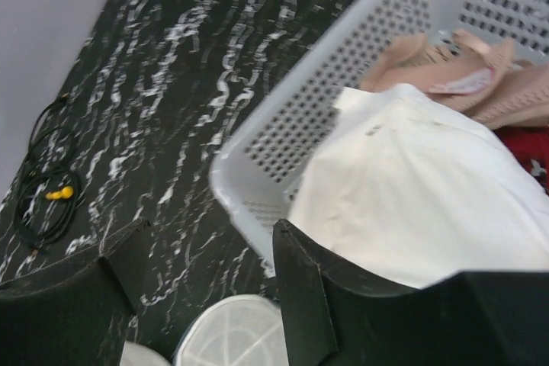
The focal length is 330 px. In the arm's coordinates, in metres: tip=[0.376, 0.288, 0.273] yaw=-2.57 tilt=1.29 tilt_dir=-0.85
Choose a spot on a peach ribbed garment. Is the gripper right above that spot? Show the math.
Peach ribbed garment: pixel (468, 69)
Where the gripper would land: (320, 279)
Offset right in the image ≈ 0.163 m
Offset up in the image ≈ 0.164 m
Image right, in the arm's axes = (cos(yaw), sin(yaw)) = (cos(-2.57), sin(-2.57)) = (-0.841, -0.541)
Image up, in the arm's axes = (-sin(yaw), cos(yaw)) = (0.541, -0.841)
Move = offset right × image right + offset up × image up = 0.163 × (-0.841, -0.541) + 0.164 × (0.541, -0.841) = (-0.048, -0.226) m
New position = tip + move = (0.376, 0.288) + (-0.048, -0.226) = (0.328, 0.062) m
Distance to move = √((-0.048)² + (-0.226)²) = 0.231 m
Lined up (within 0.02 m)? 0.231 ≥ 0.02, so no
